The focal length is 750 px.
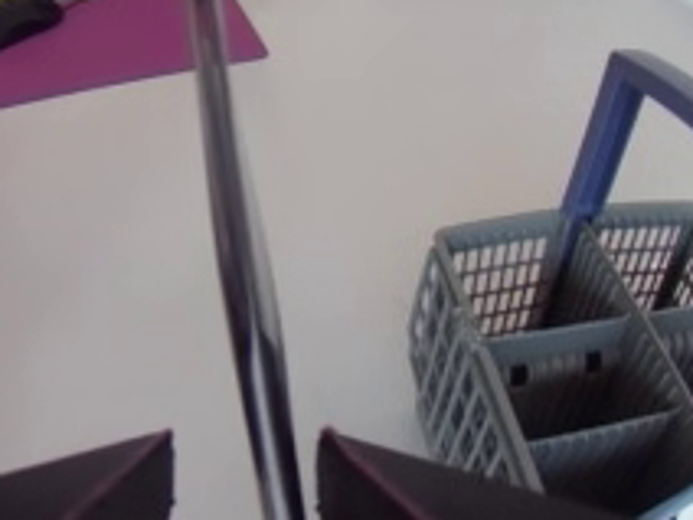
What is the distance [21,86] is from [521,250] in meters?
0.529

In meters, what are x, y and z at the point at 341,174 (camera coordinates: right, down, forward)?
(-0.003, -0.064, 0.559)

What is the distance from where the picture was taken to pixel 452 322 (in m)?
0.298

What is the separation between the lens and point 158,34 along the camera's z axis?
0.738 metres

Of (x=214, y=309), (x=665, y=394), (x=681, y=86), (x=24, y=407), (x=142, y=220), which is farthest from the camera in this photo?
(x=142, y=220)

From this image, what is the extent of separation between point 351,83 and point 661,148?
0.937 ft

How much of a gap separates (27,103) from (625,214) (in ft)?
1.770

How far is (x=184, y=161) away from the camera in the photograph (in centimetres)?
56.8

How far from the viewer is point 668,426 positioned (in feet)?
0.867

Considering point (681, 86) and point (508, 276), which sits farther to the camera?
point (508, 276)

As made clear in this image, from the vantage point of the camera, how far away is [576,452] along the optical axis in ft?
0.852

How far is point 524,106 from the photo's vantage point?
2.115ft

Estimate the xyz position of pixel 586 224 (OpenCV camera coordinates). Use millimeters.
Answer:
(112, -16, 334)

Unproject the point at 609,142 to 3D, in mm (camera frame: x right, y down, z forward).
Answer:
(112, -49, 299)

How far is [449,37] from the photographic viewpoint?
2.456 ft

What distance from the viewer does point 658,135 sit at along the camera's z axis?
621 mm

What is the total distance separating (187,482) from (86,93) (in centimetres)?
42.9

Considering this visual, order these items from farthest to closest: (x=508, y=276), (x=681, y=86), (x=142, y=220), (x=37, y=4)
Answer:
(x=37, y=4) → (x=142, y=220) → (x=508, y=276) → (x=681, y=86)

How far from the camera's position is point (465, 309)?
0.291 m

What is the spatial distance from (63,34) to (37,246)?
1.196 feet

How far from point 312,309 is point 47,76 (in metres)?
0.406

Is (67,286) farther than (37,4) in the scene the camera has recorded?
No

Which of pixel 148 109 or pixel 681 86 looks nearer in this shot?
pixel 681 86
